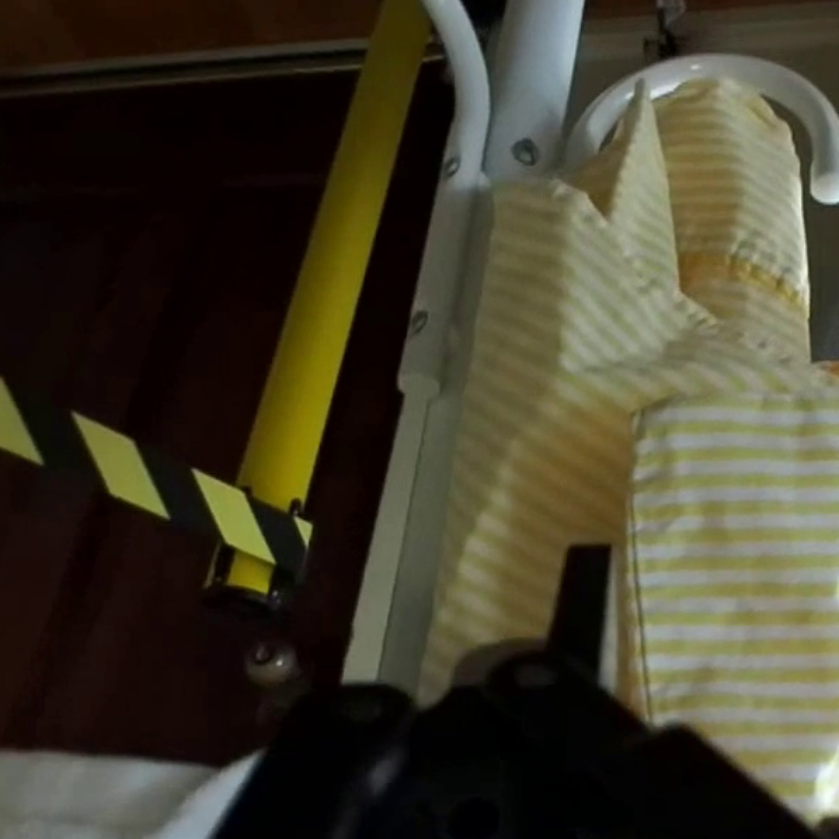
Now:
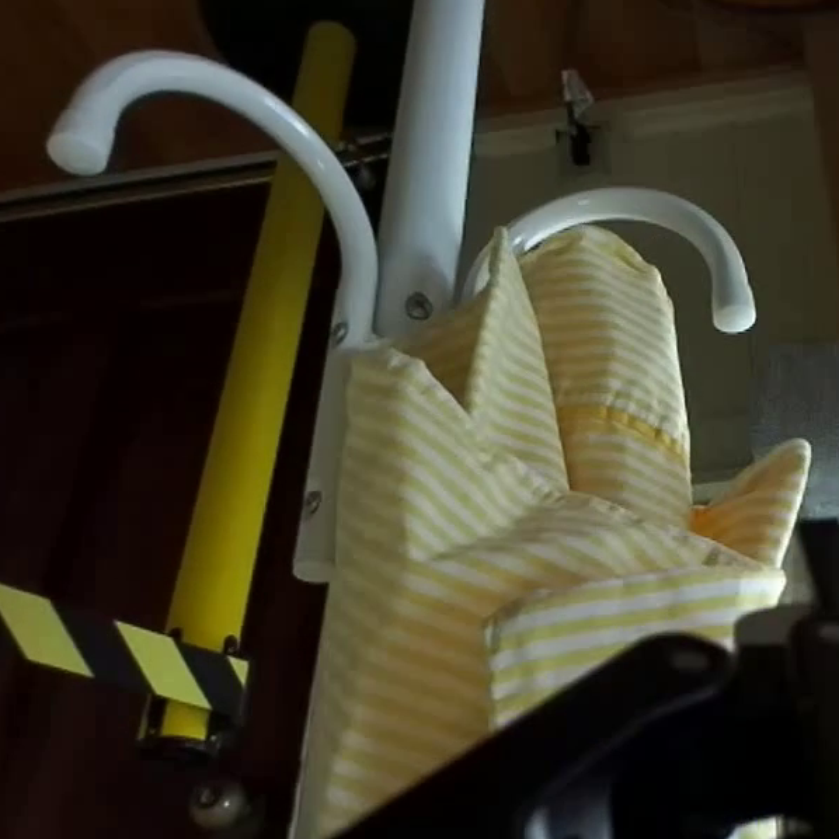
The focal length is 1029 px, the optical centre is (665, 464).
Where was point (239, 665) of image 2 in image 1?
[303, 526]
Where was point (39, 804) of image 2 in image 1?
[103, 645]
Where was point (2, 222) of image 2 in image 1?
[92, 90]
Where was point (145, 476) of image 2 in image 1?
[217, 348]
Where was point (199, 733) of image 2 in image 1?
[263, 587]
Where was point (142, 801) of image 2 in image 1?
[199, 652]
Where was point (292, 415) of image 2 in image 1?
[363, 301]
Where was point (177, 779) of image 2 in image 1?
[233, 634]
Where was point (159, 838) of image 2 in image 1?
[213, 687]
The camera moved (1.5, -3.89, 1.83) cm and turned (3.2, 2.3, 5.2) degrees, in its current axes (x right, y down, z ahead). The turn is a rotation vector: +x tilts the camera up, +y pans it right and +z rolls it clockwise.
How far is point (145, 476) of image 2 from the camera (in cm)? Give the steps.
Match in image 1: (217, 348)
Lens distortion: small
Corrected for the turn = (217, 348) rotated by (-3.2, -2.3, -5.2) degrees = (163, 448)
Shift in y = 448 − 476 = -28 px
Pixels from centre = 448 − 464 = -16 px
Depth = (focal length × move down − pixels from centre × move ahead) / shift = (1029 × (-3.89) − (-16) × 1.83) / (-28) = (-4002.81 − (-29.28)) / (-28) = -3973.53 / (-28) = 141.9 cm
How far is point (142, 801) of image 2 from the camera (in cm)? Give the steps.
Match in image 1: (199, 652)
Lens distortion: small
Corrected for the turn = (199, 652) rotated by (-3.2, -2.3, -5.2) degrees = (164, 761)
Shift in y = 761 − 801 = -40 px
Pixels from centre = 761 − 464 = 297 px
Depth = (focal length × move down − pixels from centre × move ahead) / shift = (1029 × (-3.89) − 297 × 1.83) / (-40) = (-4002.81 − 543.51) / (-40) = -4546.32 / (-40) = 113.7 cm
